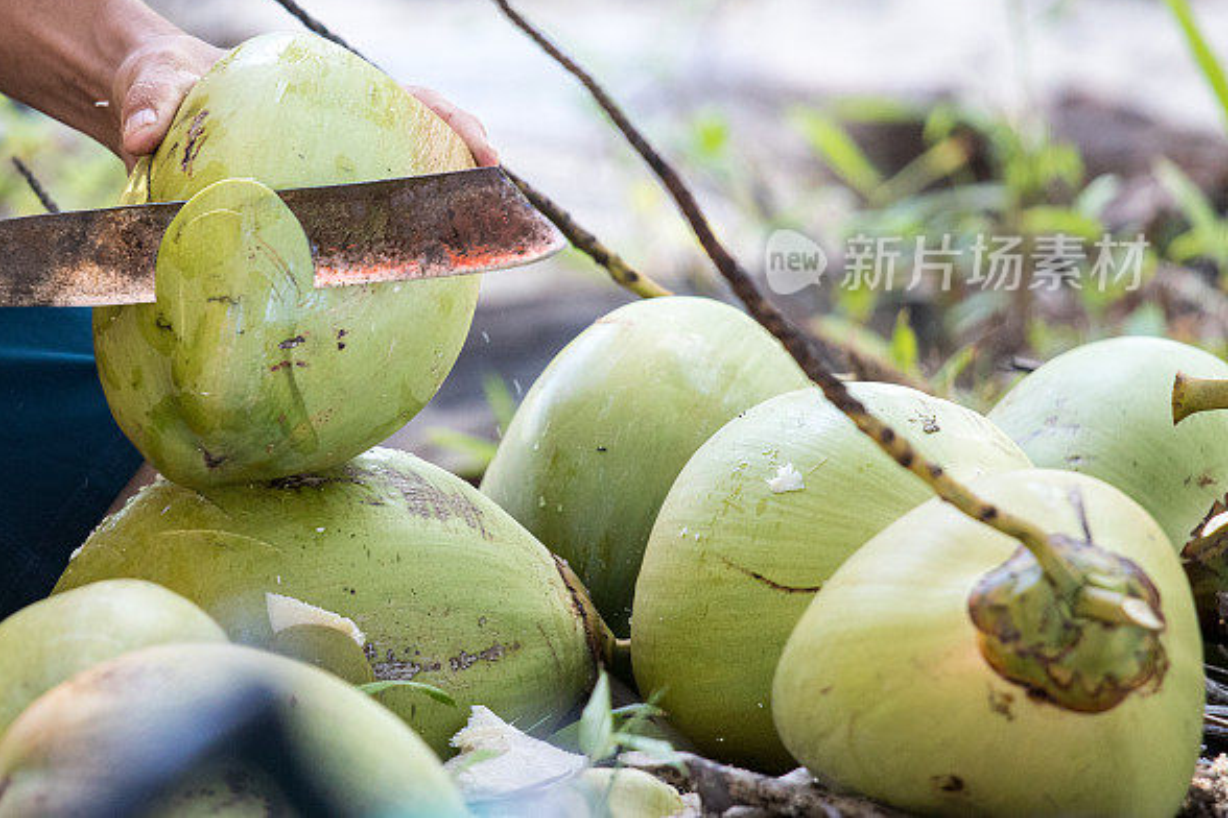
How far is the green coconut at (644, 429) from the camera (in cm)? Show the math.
Edge pixels: (734, 306), (553, 552)
True size ≈ 14.4 cm
Size in the image = √((734 - 553)² + (552 - 306)²) = 305 px
Focal length ≈ 7730 px
Depth = focal length · true size / size in the image = 7730 · 14.4 / 305 = 365.0 cm
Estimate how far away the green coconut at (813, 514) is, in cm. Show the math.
Edge pixels: (948, 401), (683, 739)
True size ≈ 19.2 cm
Size in the image = √((948 - 683)² + (739 - 401)²) = 429 px
Depth = focal length · true size / size in the image = 7730 · 19.2 / 429 = 346.0 cm
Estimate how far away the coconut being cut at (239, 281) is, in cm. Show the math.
Edge pixels: (284, 32), (284, 479)
True size ≈ 20.1 cm
Size in the image = 479 - 32 = 447 px
Depth = focal length · true size / size in the image = 7730 · 20.1 / 447 = 347.6 cm
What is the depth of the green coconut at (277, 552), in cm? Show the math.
Edge pixels: (128, 500), (587, 697)
True size ≈ 22.6 cm
Size in the image = √((587 - 128)² + (697 - 500)²) = 499 px
Depth = focal length · true size / size in the image = 7730 · 22.6 / 499 = 350.1 cm
